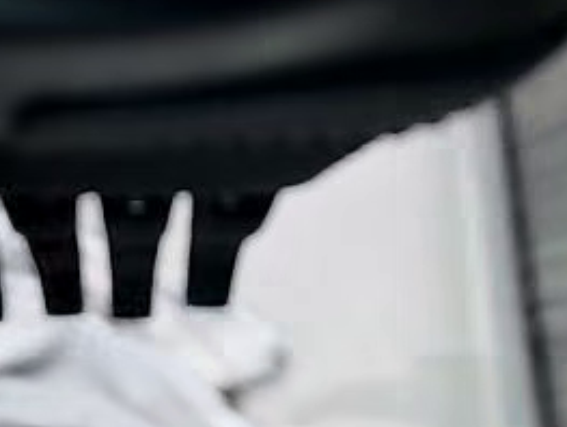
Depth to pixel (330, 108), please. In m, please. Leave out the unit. 0.07
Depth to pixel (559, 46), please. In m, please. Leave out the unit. 0.07
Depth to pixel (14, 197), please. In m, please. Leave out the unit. 0.10
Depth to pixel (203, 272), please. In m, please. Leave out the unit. 0.13
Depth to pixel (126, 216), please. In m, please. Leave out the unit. 0.13
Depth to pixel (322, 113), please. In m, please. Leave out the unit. 0.07
